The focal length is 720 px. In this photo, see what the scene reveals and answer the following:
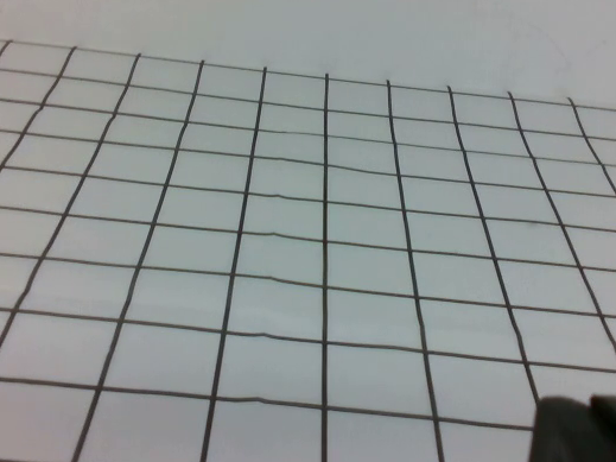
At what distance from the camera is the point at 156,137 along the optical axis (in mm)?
468

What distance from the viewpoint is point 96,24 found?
0.54 m

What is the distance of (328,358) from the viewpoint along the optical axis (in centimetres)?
33.4

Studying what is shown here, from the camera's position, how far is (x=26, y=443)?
28.0cm

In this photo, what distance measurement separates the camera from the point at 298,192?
0.44 m

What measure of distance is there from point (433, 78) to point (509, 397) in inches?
11.78

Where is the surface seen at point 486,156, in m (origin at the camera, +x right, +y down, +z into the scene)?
(0.121, -0.051, 0.495)

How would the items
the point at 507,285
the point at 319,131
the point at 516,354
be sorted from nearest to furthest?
1. the point at 516,354
2. the point at 507,285
3. the point at 319,131

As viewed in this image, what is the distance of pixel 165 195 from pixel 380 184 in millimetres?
133

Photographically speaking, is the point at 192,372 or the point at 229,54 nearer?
the point at 192,372

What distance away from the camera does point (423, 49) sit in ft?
1.78

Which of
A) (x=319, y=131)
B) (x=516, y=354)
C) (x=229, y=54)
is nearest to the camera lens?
(x=516, y=354)

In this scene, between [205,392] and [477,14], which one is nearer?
[205,392]

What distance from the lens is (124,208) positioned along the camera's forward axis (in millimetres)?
405

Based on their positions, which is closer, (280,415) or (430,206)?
(280,415)

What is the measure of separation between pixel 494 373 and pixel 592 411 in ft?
0.79

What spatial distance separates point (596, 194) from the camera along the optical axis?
18.61 inches

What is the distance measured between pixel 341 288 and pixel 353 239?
0.04 meters

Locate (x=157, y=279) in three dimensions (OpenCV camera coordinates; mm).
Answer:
(-76, 25, 363)

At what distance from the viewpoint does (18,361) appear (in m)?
0.31

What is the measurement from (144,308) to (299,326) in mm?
76

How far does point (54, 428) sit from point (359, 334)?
0.14 metres

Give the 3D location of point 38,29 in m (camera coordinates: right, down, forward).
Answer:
(-0.201, -0.150, 0.545)
